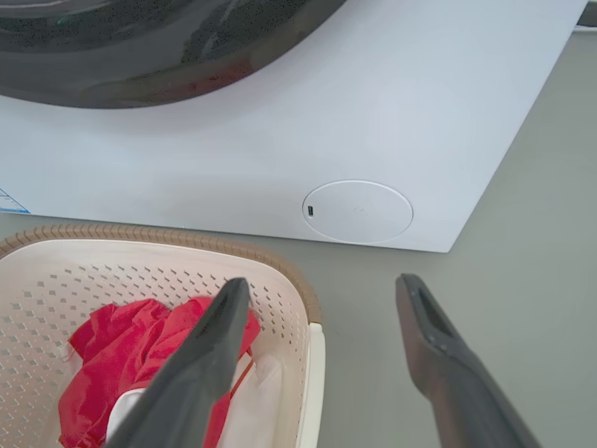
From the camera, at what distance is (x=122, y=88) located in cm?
23.2

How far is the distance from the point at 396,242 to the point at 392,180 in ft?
0.381

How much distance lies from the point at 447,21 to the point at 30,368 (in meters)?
0.436

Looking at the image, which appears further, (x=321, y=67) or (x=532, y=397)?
(x=532, y=397)

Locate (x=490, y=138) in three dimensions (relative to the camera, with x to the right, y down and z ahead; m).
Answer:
(0.139, -0.062, 0.257)

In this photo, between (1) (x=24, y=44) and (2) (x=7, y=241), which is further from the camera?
(2) (x=7, y=241)

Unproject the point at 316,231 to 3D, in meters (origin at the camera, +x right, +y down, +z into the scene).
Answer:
(0.021, 0.009, 0.414)

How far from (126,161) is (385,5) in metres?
0.267

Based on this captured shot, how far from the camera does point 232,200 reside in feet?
1.244

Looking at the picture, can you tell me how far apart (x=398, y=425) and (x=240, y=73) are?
1.079ft

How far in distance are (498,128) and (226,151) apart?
0.694 feet

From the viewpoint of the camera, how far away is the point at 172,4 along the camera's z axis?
0.605ft

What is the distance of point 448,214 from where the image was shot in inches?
13.67

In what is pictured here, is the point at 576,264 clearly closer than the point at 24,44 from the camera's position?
No

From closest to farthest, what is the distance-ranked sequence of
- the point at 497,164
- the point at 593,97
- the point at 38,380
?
the point at 497,164
the point at 38,380
the point at 593,97

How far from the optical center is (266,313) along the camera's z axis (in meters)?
0.336

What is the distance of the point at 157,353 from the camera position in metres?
0.310

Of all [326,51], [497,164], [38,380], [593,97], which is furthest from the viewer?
[593,97]

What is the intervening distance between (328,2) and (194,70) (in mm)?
86

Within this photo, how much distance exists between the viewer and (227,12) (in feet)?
0.591

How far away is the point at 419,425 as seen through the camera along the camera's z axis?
33.5 cm

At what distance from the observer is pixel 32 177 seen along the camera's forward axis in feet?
1.316

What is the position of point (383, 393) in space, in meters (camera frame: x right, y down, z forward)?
(0.083, 0.166, 0.351)
